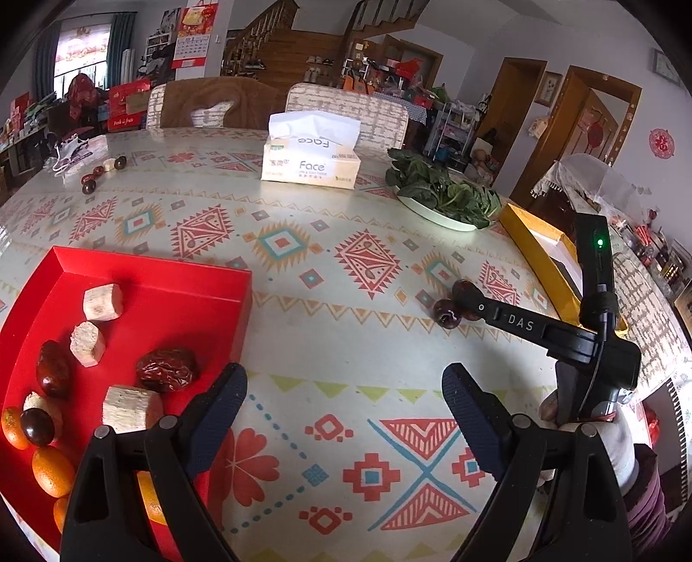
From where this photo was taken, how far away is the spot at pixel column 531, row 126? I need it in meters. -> 1.869 m
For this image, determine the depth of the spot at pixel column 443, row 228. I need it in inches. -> 14.8 in
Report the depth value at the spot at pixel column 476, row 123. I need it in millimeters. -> 2907 mm
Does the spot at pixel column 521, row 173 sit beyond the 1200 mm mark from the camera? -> yes
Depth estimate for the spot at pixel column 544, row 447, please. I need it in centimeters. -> 5.1 cm
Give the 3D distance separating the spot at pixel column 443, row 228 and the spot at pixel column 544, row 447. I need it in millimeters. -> 367 mm
